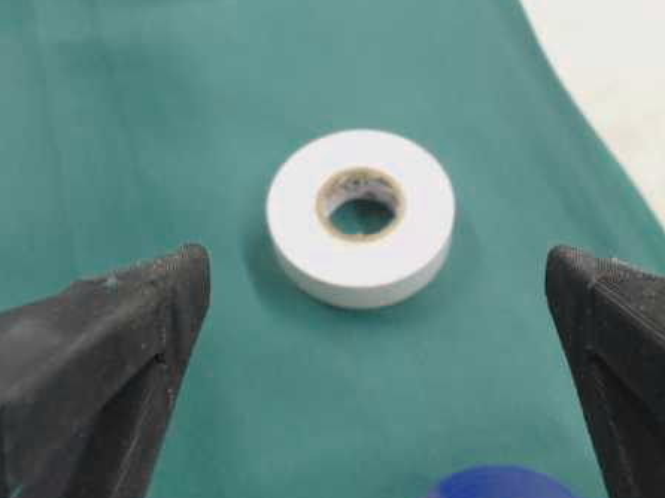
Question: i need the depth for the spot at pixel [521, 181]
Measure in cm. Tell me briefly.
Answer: The depth of the spot at pixel [521, 181] is 41.9 cm.

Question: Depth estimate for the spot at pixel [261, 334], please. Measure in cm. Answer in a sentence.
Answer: The distance from the camera to the spot at pixel [261, 334] comes out to 38.5 cm.

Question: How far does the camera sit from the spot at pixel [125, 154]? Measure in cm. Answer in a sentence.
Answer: The estimated depth of the spot at pixel [125, 154] from the camera is 43.4 cm.

